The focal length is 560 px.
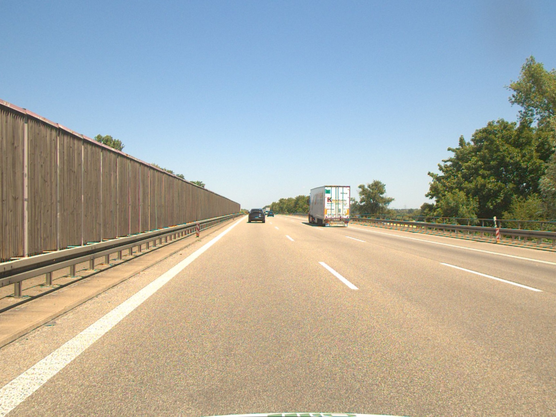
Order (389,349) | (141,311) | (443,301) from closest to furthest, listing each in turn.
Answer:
1. (389,349)
2. (141,311)
3. (443,301)

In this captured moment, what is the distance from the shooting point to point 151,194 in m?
26.2

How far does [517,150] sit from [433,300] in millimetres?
38061

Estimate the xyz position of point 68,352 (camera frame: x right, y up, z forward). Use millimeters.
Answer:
(-2238, -1462, 6014)

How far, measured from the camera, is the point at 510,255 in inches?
813

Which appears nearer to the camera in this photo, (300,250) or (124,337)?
(124,337)

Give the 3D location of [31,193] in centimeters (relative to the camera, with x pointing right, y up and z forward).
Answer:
(-534, 31, 1219)

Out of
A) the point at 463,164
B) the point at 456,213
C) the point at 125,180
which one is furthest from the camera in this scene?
the point at 463,164

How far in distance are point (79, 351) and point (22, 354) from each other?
560 mm

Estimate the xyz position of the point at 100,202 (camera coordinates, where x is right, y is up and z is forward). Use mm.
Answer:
(-5610, 191, 17760)

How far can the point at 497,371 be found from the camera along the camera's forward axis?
5.37 meters

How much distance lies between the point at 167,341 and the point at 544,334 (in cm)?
471

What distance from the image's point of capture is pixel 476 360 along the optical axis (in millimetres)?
5852

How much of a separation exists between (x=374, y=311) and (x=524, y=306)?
2.67m

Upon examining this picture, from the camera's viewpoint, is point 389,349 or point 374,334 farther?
point 374,334

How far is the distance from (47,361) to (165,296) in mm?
4280

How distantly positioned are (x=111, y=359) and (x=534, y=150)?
43861 mm

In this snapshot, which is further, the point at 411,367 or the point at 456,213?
the point at 456,213

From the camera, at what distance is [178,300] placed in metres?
9.57

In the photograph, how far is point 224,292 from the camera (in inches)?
411

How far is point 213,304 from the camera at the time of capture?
9.02m

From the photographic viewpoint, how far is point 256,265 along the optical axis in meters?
15.6

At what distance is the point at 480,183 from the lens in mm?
45073
